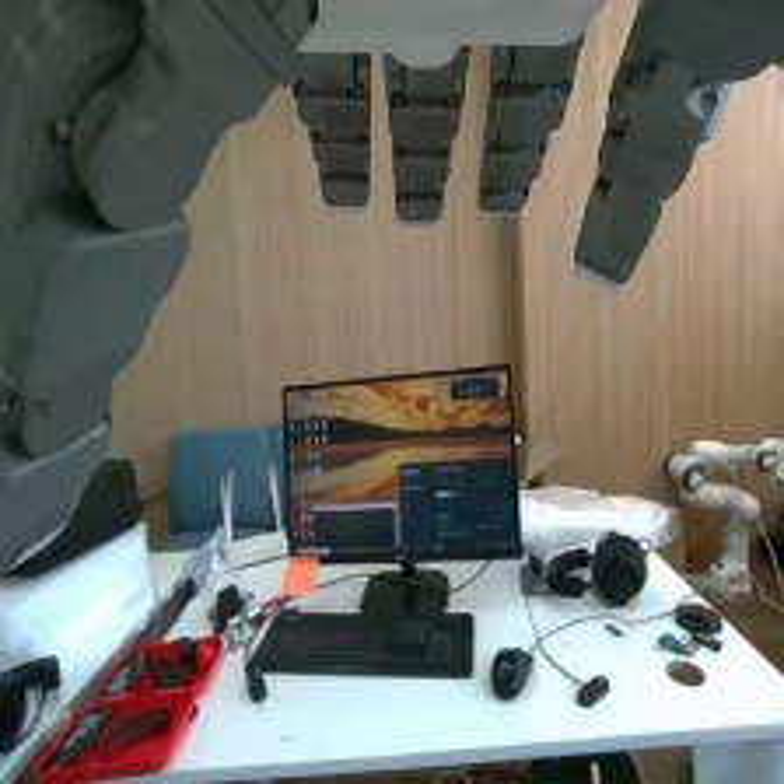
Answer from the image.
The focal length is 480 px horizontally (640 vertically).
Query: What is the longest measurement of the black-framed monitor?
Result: 53.2 centimeters
